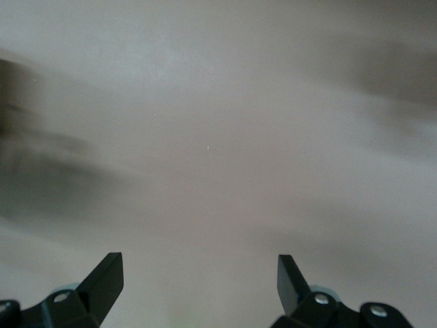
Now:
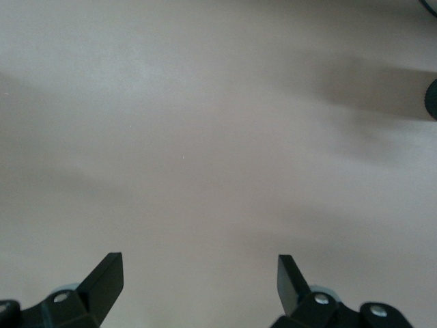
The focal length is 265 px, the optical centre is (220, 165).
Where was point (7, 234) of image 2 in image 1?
[34, 218]
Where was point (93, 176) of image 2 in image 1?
[116, 164]
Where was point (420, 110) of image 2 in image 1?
out of view
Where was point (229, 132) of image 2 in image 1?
[256, 123]
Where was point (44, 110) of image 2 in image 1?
[69, 96]
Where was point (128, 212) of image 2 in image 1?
[150, 201]
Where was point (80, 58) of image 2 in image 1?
[106, 43]
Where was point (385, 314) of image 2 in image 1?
on the gripper
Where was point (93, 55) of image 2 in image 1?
[119, 41]
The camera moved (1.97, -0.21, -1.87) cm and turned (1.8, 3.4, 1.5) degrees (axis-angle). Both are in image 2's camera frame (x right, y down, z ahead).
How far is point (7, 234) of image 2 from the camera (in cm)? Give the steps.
In image 1: (34, 218)
Lens distortion: small
Without the rotation = (34, 218) rotated by (-1.8, -3.4, -1.5) degrees = (10, 235)
Disparity in x = 10 - 7 = 3 px, too small to triangulate
Depth by eye: about 61.0 cm
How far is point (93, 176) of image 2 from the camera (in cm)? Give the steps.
In image 1: (116, 164)
Lens distortion: small
Without the rotation = (116, 164) rotated by (-1.8, -3.4, -1.5) degrees = (97, 175)
Disparity in x = 97 - 93 = 4 px, too small to triangulate
Depth by eye: about 58.3 cm
